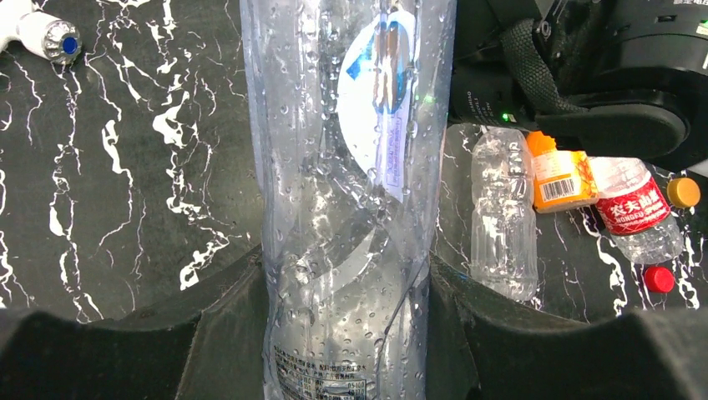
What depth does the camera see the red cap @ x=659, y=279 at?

Approximately 43.9 centimetres.

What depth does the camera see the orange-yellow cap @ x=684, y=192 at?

Approximately 46.9 centimetres.

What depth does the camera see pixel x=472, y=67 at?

Approximately 19.4 centimetres.

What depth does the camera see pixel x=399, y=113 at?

Approximately 8.1 centimetres.

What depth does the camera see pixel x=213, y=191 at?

Approximately 35.3 centimetres.

